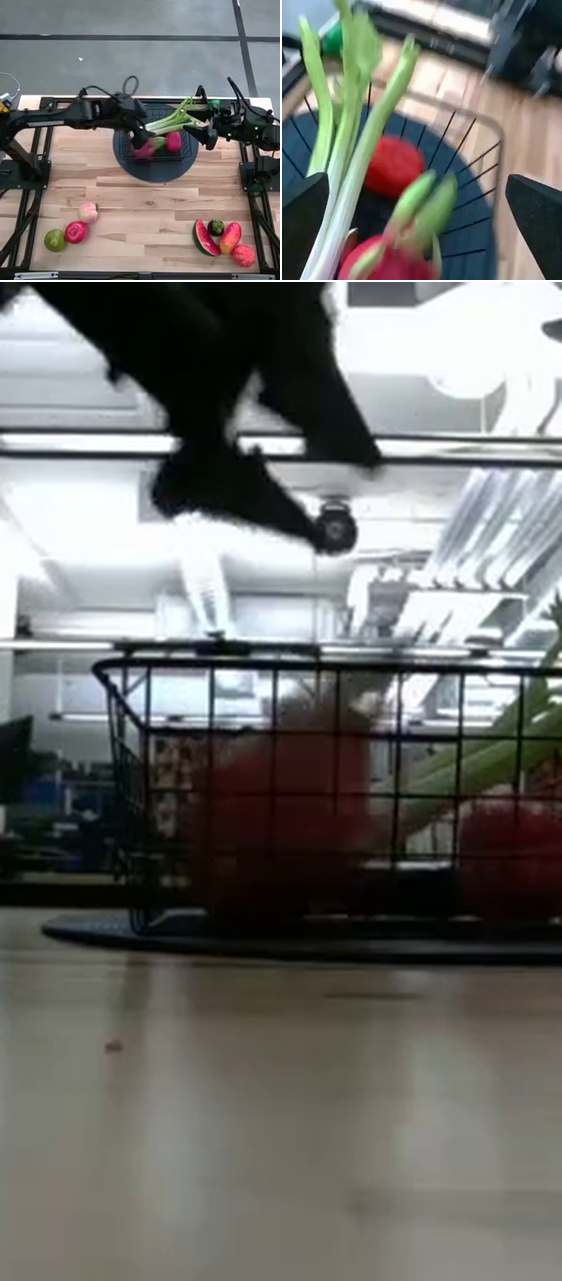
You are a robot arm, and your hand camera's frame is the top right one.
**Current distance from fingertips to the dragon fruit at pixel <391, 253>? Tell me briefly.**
The dragon fruit at pixel <391, 253> lies roughly 0.145 m from the fingertips.

